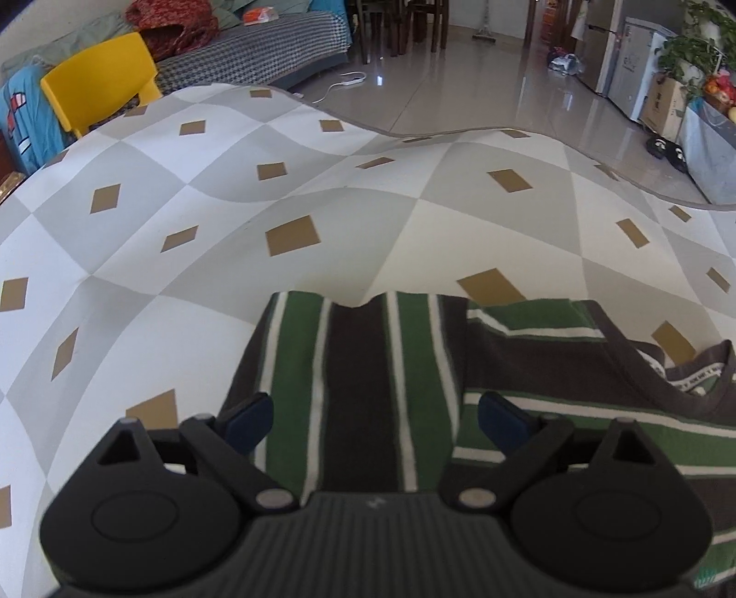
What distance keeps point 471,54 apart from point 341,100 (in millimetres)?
1829

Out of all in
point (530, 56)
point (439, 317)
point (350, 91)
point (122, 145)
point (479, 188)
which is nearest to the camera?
point (439, 317)

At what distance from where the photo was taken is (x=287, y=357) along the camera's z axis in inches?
7.52

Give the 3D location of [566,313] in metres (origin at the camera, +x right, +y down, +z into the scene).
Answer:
(0.125, -0.003, 0.200)

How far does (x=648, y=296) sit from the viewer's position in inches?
10.15

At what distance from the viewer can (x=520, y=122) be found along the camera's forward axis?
1.192 meters

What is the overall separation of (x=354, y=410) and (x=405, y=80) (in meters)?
1.802

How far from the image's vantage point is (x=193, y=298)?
0.237m

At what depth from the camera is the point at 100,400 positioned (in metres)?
0.183

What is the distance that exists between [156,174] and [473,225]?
0.434 m

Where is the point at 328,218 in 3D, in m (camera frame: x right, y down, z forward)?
(-0.042, -0.089, 0.298)

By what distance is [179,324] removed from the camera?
0.220 metres

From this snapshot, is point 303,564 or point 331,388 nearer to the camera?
point 303,564

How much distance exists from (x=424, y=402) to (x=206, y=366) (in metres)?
0.137

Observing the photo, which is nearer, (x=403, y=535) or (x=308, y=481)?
(x=403, y=535)

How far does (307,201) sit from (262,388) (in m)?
0.221

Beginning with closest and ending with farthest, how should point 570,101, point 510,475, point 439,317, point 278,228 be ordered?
point 510,475 < point 439,317 < point 278,228 < point 570,101

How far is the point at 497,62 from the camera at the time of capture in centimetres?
203.1

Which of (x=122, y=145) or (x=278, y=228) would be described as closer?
(x=278, y=228)

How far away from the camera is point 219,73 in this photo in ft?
2.502

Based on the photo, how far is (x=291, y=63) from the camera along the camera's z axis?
110.6 centimetres

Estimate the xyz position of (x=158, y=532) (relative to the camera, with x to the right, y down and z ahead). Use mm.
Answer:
(-40, 40, 45)

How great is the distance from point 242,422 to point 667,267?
1.474 feet
